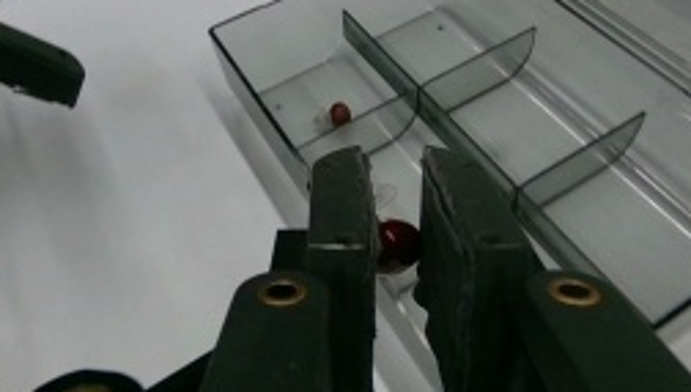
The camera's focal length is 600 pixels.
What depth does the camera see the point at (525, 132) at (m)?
0.243
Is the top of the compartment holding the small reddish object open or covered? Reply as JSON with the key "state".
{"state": "open"}
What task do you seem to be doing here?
Picking or placing small red beads in a divided tray
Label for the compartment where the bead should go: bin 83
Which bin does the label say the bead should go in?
Bin 83
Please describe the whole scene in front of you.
My two dark gripper fingers reach over a clear plastic tray split into compartments, with a shiny red bead-like object between their tips. Another small reddish object sits in one of the compartments. The tray rests on a plain white surface, and part of a dark object shows at the left edge.
